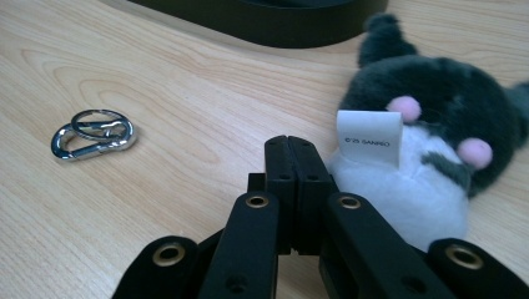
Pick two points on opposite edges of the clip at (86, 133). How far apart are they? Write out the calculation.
Physical span ≈ 4.7 cm
Edge pixels: (51, 142), (131, 123)
Span in pixels = √((131 - 51)² + (142 - 123)²) = 82 px
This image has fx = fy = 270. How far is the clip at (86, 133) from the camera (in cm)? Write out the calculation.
Depth = focal length × physical span / span in pixels = 270 × 4.7 / 82 = 15.5 cm
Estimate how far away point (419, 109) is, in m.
0.111
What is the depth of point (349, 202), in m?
0.075
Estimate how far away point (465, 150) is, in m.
0.106
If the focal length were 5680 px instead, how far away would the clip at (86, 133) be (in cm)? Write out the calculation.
Depth = focal length × physical span / span in pixels = 5680 × 4.7 / 82 = 325.6 cm
